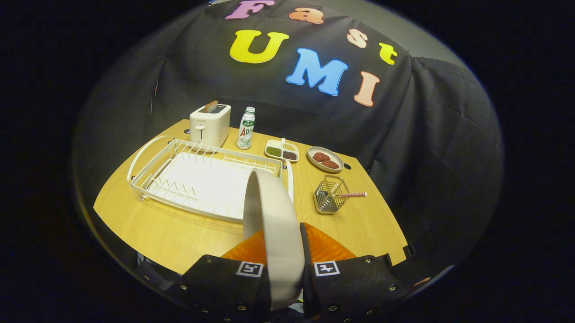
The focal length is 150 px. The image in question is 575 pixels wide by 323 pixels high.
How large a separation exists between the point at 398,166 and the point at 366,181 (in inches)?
20.95

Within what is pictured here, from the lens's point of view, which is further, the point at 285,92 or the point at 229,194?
the point at 285,92

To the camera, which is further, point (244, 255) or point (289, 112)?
point (289, 112)

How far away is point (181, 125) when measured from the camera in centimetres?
62.2

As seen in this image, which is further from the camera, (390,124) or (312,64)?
(390,124)

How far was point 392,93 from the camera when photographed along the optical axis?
31.37 inches

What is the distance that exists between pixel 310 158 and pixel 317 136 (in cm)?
40.7

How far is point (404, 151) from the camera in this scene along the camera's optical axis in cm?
83.7

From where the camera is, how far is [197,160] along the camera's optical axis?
435 millimetres

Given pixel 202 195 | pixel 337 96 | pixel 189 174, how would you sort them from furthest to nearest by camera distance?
pixel 337 96, pixel 189 174, pixel 202 195

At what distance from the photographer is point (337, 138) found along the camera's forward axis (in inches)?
38.84

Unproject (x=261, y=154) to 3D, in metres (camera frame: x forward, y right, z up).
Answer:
(0.578, -0.118, 0.060)

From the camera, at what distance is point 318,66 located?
0.673m

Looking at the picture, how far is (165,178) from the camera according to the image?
32.2cm

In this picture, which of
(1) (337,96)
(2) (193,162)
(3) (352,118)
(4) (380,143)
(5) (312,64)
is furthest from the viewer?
(4) (380,143)

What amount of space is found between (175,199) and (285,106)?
2.558 feet

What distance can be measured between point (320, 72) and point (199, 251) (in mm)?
1049

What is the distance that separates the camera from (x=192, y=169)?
394 mm

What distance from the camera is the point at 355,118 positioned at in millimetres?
911

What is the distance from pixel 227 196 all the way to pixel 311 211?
9.07 inches

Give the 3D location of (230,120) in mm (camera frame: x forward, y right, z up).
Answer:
(791, -362, 326)

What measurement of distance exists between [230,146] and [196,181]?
0.818 ft

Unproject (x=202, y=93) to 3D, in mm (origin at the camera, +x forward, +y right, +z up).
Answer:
(643, -517, 500)
